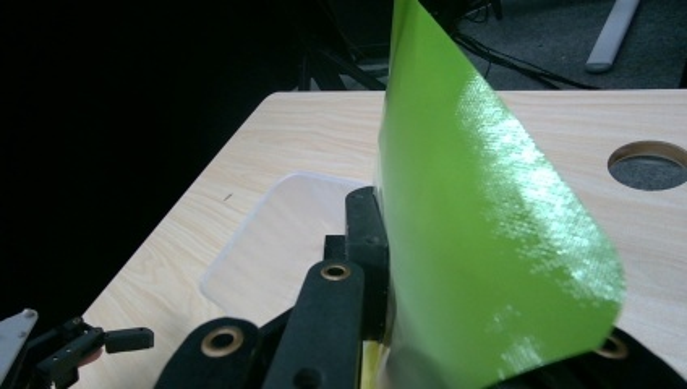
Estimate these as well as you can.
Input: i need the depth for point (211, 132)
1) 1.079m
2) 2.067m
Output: 1
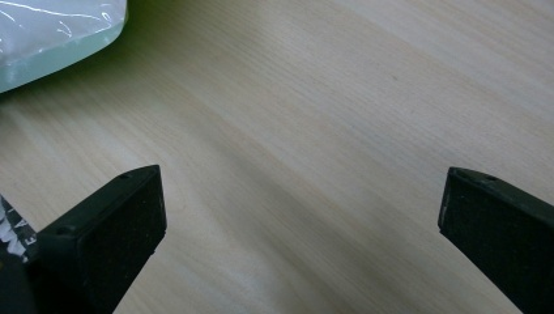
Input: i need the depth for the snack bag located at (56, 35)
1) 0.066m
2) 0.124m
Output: 2
